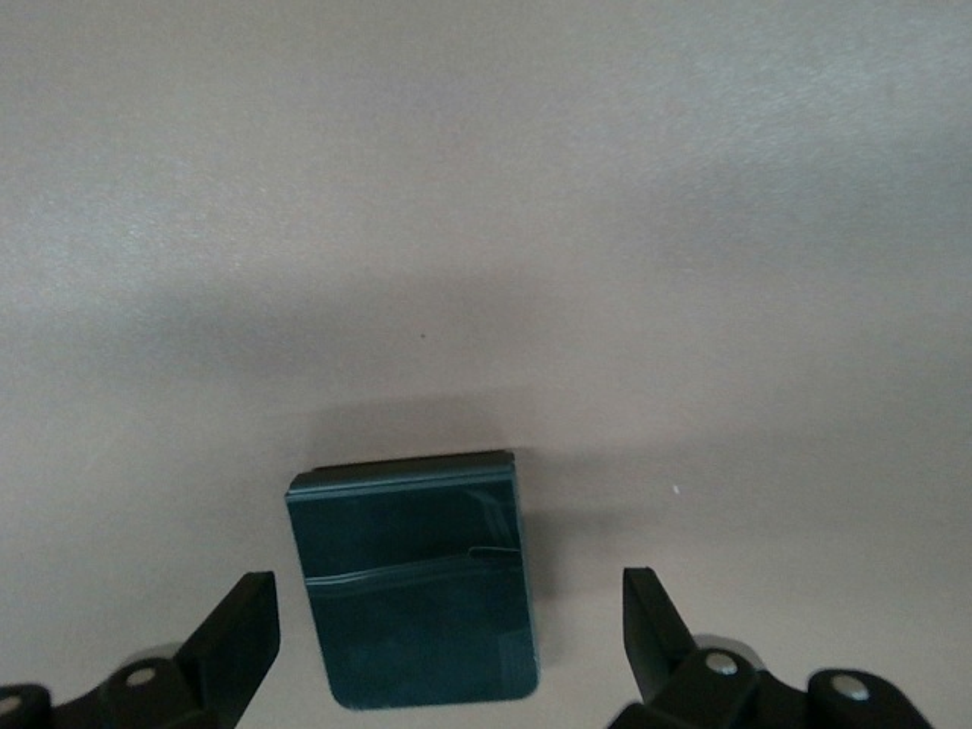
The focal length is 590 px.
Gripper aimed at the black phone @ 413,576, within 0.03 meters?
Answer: yes
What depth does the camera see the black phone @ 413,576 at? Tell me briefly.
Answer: Roughly 0.183 meters from the viewpoint.
